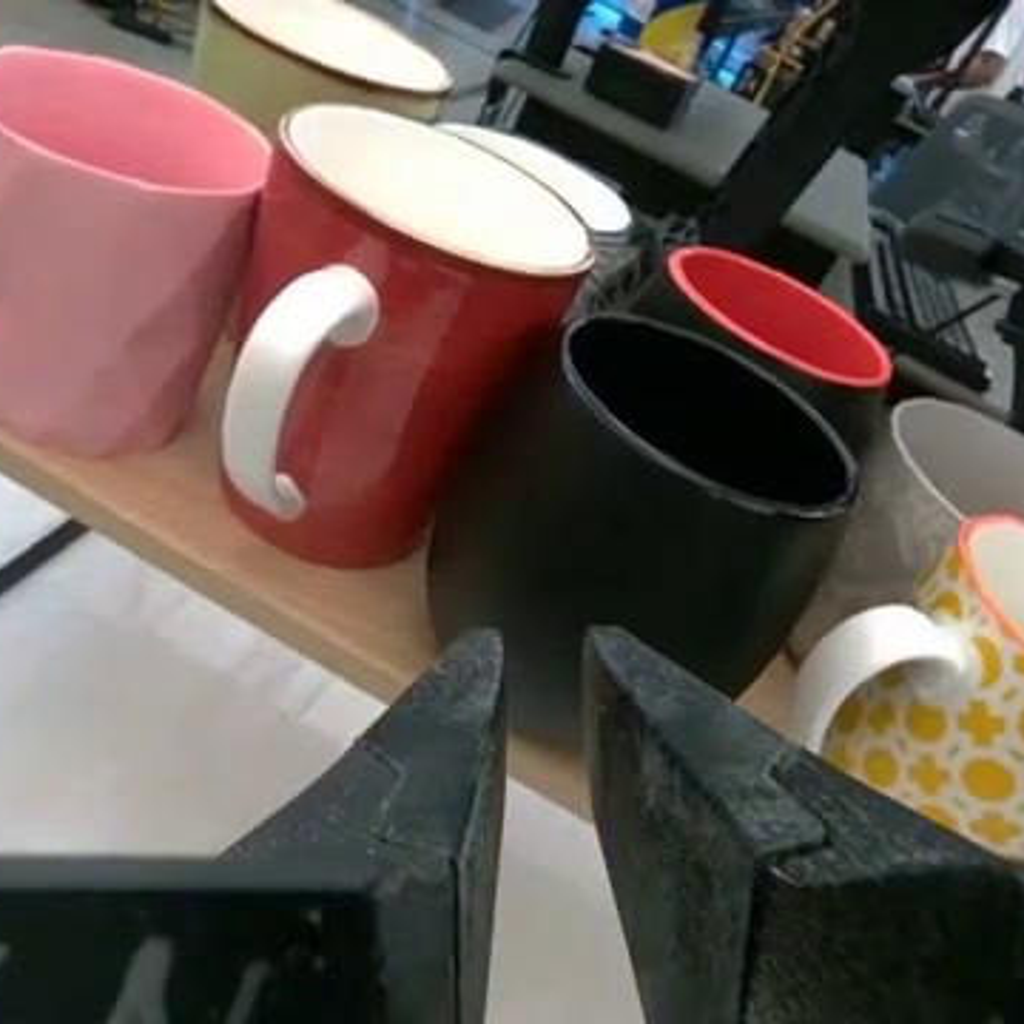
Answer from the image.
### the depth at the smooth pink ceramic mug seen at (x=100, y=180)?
0.24 m.

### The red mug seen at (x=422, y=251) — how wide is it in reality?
0.08 m.

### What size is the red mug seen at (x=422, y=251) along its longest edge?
0.14 m.

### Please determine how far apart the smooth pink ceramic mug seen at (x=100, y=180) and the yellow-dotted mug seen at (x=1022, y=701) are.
0.26 m.

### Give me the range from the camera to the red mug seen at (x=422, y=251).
0.23 m.

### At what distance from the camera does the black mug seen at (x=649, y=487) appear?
0.21 m.

